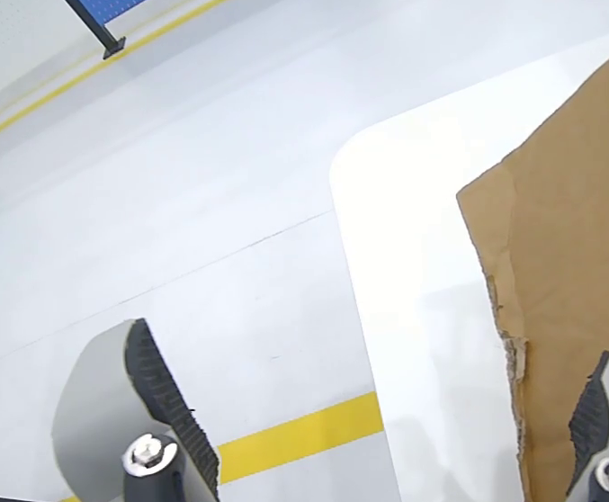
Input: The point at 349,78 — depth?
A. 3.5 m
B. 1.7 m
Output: B
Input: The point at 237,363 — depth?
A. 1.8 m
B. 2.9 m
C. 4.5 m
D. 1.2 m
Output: D
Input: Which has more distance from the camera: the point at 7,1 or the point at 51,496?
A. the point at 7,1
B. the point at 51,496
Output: A
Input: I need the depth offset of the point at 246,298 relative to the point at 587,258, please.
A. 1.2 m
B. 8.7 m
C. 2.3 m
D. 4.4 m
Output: A
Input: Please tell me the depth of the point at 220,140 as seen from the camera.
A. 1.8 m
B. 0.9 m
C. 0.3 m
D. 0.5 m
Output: A
